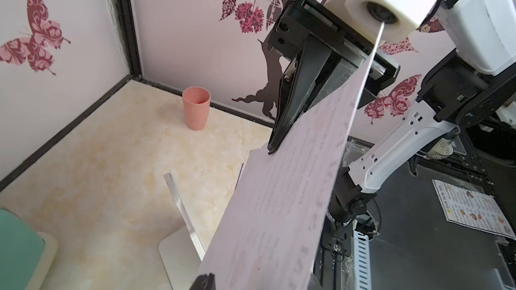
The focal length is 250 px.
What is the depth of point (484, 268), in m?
0.63
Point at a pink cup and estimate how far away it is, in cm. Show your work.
Location: (196, 96)
Edges: (195, 87), (200, 129)
Apparent span = sqrt((200 - 195)^2 + (129 - 87)^2) = 42 px
Real span: about 11.8 cm
Distance from the camera = focal length * real span / apparent span = 250 * 11.8 / 42 = 70.2 cm
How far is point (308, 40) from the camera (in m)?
0.18
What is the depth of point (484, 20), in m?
0.29
